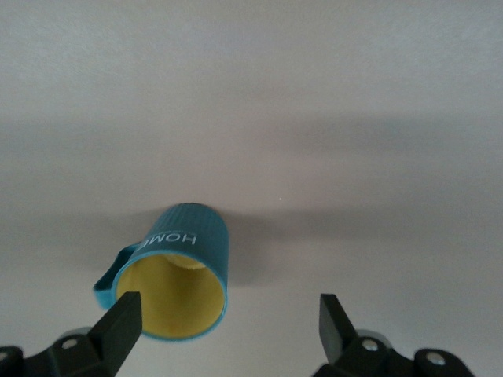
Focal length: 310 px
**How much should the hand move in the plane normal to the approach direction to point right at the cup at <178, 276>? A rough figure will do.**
Left by 6 cm, down by 4 cm.

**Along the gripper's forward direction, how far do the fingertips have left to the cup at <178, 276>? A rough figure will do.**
14 cm.

